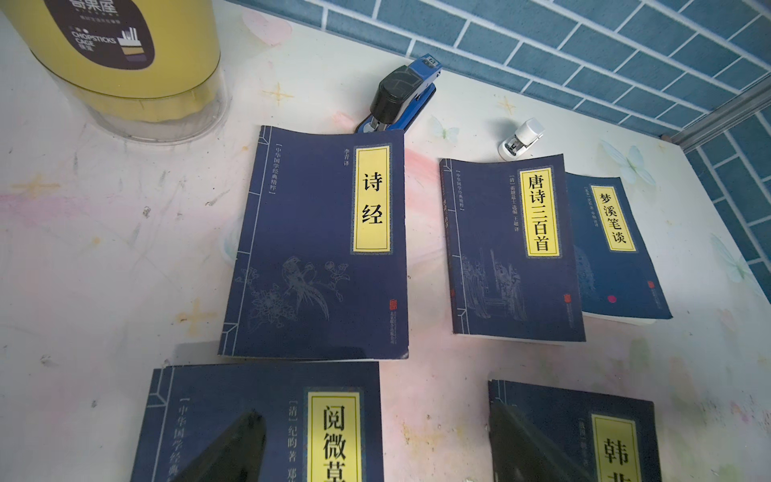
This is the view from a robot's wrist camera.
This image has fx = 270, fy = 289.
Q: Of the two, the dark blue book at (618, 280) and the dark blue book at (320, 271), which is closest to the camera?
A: dark blue book at (320, 271)
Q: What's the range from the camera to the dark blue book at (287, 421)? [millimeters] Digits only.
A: 150
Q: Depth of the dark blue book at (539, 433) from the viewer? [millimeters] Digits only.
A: 77
